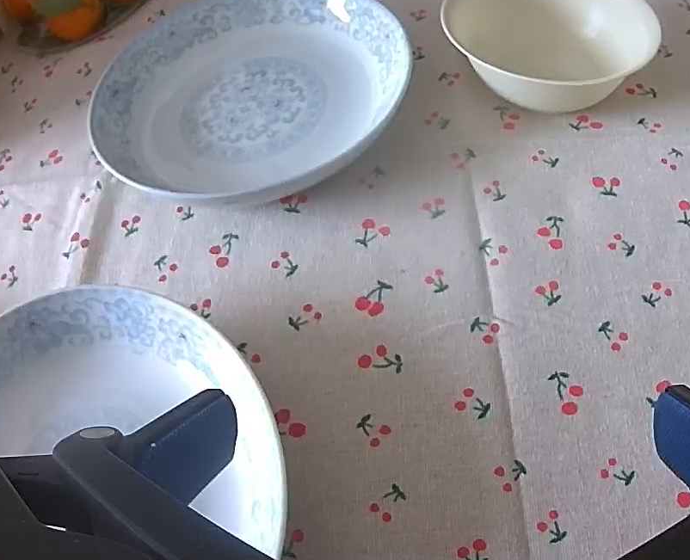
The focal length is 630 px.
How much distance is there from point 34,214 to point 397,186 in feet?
0.644

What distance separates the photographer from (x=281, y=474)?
7.84 inches

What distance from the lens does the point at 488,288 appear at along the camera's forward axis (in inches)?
10.36

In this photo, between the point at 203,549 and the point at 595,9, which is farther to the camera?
the point at 595,9

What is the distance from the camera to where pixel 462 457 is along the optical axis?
0.743 feet

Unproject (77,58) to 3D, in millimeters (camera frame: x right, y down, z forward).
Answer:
(-183, -143, 387)

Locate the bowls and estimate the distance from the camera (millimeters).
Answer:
(551, 37), 334 millimeters

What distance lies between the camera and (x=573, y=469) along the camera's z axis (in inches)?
8.55

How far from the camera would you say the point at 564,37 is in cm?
33.2

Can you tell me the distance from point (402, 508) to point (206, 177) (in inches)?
7.14

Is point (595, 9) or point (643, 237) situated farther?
point (595, 9)

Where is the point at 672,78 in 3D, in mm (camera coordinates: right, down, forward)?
(183, -114, 317)

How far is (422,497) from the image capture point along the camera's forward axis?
8.68 inches

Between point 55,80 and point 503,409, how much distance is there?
341mm

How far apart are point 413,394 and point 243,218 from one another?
0.387 feet

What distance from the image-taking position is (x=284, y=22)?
0.366 m

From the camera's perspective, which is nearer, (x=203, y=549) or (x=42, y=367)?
(x=203, y=549)

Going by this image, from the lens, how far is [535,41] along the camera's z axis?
0.337 m
